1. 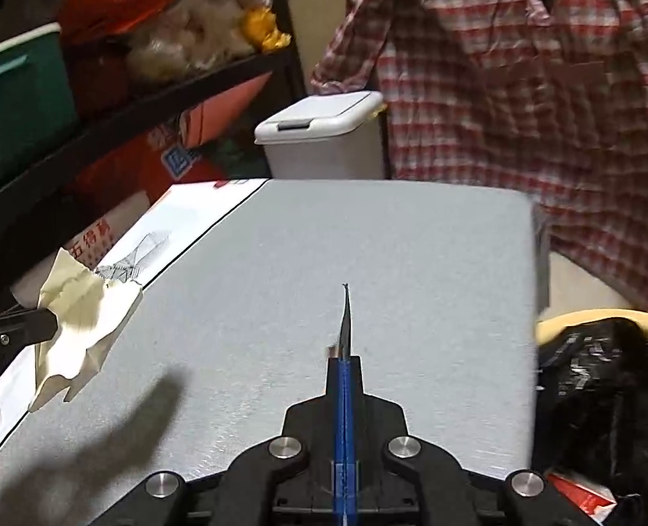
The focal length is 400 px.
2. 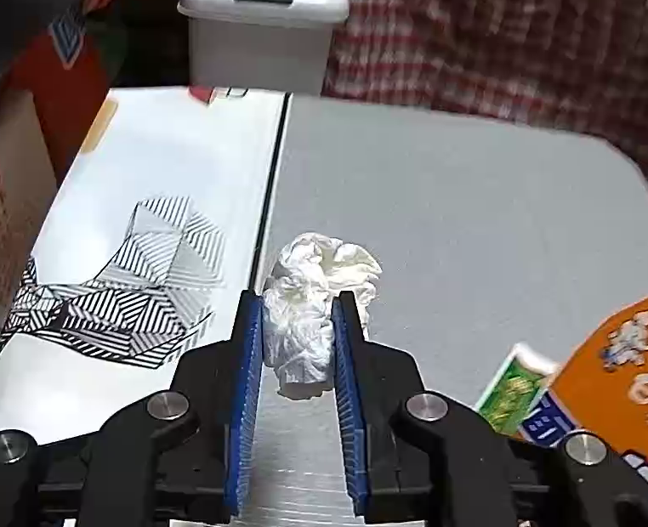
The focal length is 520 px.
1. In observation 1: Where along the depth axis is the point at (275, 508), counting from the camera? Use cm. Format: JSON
{"result_cm": 6.7}
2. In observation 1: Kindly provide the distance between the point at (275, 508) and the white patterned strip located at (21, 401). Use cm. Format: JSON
{"result_cm": 35.8}
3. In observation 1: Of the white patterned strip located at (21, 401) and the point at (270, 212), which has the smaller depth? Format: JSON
{"result": "white patterned strip located at (21, 401)"}
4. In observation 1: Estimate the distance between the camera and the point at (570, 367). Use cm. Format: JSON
{"result_cm": 22.5}
